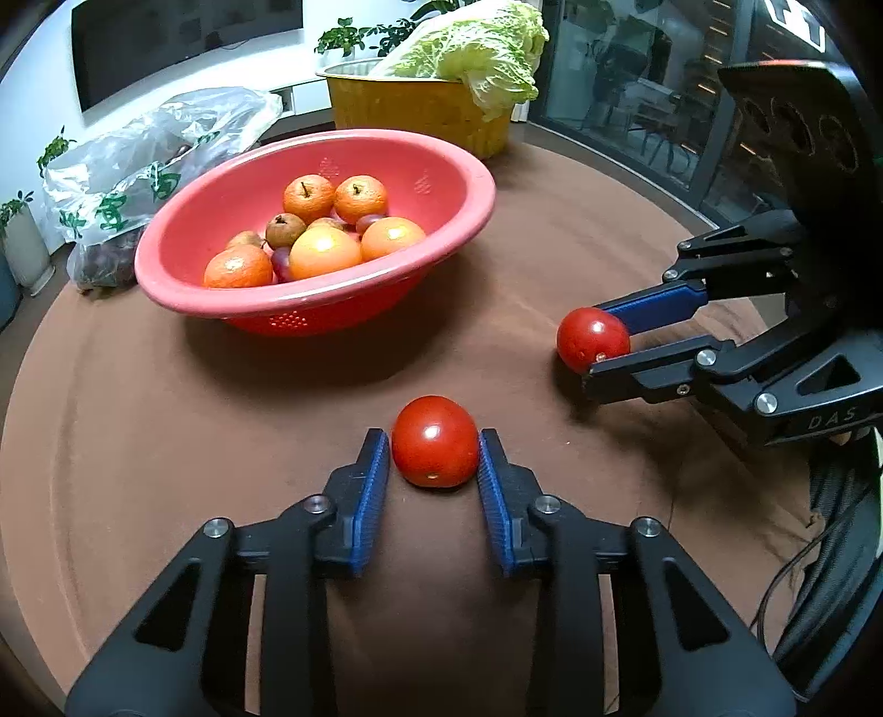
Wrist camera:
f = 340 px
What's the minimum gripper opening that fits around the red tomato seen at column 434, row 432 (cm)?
Maybe 2.9 cm.
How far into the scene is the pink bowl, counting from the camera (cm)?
Roughly 19.7 cm.
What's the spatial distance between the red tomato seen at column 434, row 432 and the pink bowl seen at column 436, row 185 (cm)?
The distance is about 15.9 cm.
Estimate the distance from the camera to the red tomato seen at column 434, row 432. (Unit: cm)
Close to 10.7 cm.
